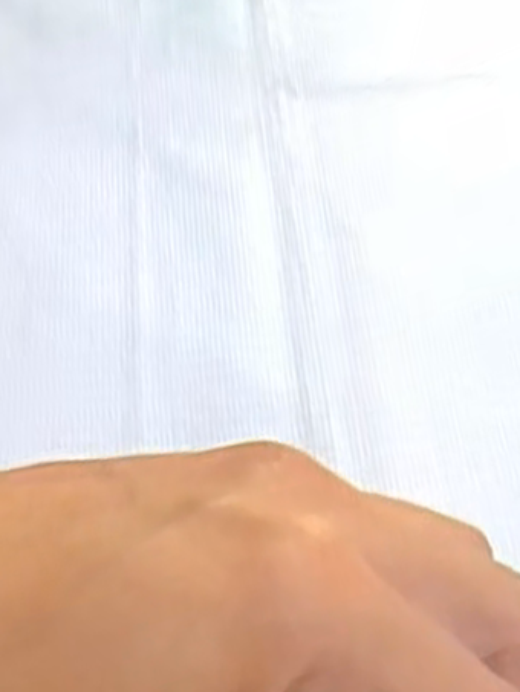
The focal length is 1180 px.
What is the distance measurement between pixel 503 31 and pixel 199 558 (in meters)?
0.24

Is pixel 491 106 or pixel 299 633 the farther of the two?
pixel 491 106

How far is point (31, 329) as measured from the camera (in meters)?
0.28

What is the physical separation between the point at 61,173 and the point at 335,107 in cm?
8.1

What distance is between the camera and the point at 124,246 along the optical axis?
29.4 cm

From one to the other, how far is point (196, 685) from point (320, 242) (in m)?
0.16

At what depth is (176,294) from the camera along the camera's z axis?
289mm

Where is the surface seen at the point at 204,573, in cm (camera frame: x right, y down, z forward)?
(-0.8, 3.1, 15.8)

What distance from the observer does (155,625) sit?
0.15 metres

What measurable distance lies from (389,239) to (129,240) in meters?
0.07

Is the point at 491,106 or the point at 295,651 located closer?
the point at 295,651

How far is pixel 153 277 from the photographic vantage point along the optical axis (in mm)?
290

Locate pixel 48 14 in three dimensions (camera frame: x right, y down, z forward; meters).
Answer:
(-0.062, -0.097, 0.349)

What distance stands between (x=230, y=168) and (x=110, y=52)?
0.178ft

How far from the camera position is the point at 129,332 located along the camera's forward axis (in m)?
0.28

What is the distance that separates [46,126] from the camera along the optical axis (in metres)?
0.32

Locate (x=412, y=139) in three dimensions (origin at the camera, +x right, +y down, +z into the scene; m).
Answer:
(0.042, -0.056, 0.324)

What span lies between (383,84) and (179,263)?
0.291 ft

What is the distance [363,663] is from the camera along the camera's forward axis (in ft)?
0.53

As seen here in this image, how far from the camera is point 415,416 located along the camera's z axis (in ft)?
0.88
